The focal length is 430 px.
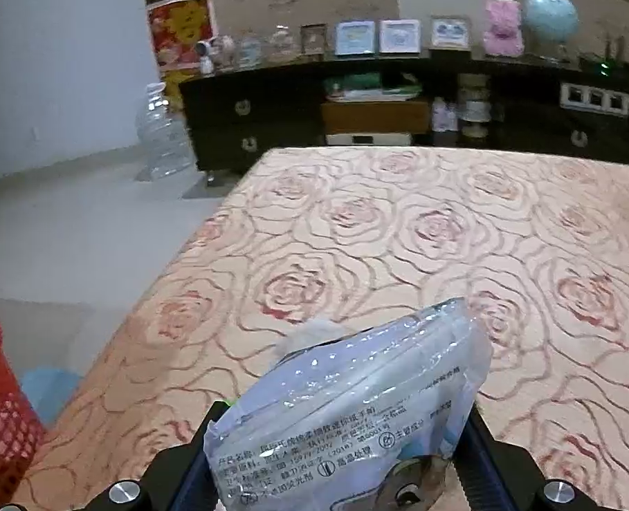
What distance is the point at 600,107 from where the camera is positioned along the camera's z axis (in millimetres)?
1055

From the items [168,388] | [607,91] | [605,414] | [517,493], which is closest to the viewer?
[517,493]

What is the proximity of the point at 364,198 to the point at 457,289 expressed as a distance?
19.6 cm

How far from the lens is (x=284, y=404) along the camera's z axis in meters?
0.089

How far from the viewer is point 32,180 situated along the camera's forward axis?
2.452 metres

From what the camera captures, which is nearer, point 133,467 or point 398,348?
point 398,348

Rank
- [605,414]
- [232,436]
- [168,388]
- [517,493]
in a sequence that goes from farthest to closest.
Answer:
[168,388] > [605,414] > [232,436] > [517,493]

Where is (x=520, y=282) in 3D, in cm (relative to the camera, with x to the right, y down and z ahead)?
(17.7, 2.0, 33.9)

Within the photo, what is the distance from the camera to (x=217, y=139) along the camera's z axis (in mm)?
1518

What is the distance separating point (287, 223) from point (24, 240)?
178.5cm

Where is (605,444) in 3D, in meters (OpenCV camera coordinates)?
(0.179, 0.112, 0.198)

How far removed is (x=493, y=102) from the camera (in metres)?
1.296

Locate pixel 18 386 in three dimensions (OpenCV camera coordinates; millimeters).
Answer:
(-255, 102, 287)

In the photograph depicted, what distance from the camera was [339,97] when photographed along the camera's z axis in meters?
1.395

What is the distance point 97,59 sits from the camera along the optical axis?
6.314ft

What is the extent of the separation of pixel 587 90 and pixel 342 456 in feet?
4.552

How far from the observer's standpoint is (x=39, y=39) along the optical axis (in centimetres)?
190.7

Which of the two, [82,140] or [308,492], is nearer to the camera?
[308,492]

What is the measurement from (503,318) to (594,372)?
84mm

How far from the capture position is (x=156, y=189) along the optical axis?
1.777 metres

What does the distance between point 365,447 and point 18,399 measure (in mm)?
328

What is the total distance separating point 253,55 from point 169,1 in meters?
0.677

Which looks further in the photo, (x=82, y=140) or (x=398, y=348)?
(x=82, y=140)
